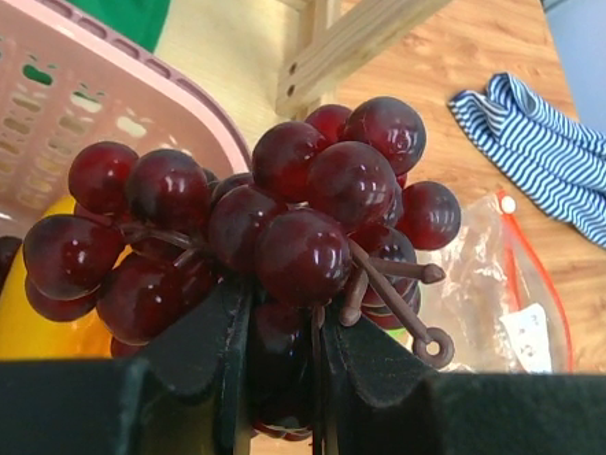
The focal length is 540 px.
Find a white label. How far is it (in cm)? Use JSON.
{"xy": [524, 326], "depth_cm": 44.9}
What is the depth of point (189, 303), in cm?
11.3
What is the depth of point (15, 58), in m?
0.219
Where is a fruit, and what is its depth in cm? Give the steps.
Location: (431, 221)
Opposite edges: (425, 248), (436, 183)
Size in the image = √((436 − 425)² + (248 − 183)²) = 66 px
Actual size ≈ 1.6 cm
Distance = focal length × actual size / size in the image = 540 × 1.6 / 66 = 13.1 cm
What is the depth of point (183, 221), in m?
0.117
